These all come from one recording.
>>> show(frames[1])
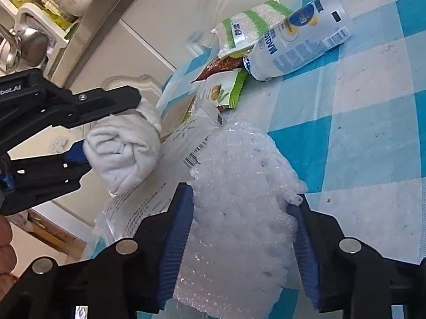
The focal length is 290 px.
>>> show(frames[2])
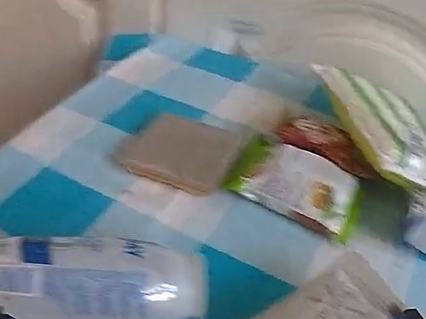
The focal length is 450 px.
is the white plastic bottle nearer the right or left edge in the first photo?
right
